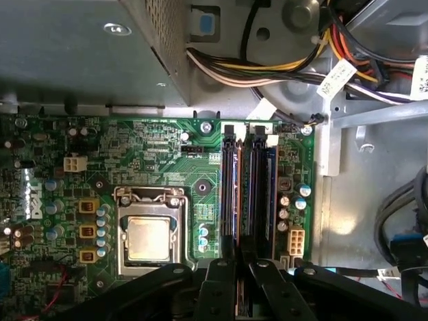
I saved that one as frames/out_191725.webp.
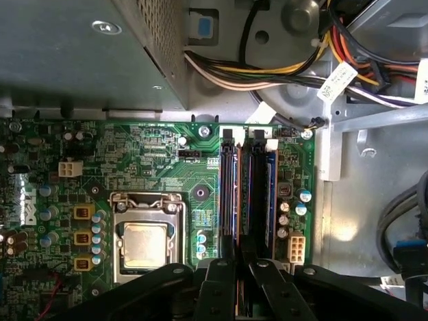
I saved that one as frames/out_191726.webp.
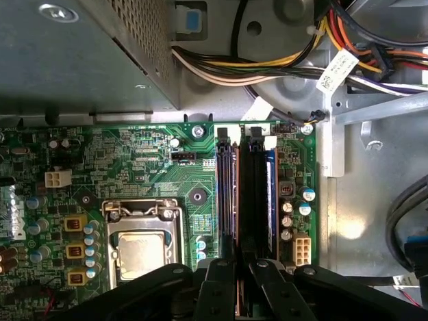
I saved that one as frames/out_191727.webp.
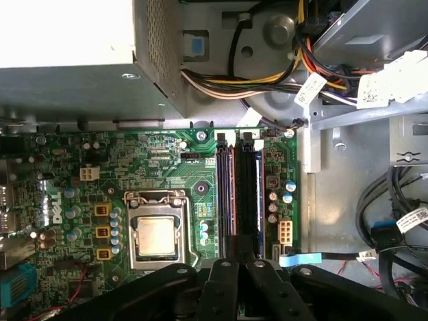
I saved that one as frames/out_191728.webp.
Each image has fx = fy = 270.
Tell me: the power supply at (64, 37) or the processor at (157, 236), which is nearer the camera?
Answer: power supply
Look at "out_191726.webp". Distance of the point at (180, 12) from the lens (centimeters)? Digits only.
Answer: 14.9
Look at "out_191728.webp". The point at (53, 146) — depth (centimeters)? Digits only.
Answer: 22.3
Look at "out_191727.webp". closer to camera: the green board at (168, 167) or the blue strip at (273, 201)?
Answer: blue strip
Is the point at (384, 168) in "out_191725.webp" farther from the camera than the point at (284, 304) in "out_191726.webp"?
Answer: yep
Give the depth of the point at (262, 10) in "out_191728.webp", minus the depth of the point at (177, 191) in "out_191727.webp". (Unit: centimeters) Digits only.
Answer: 4.7
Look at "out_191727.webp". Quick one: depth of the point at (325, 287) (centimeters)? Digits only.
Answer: 9.4
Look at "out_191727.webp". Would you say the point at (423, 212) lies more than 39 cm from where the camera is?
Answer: nope
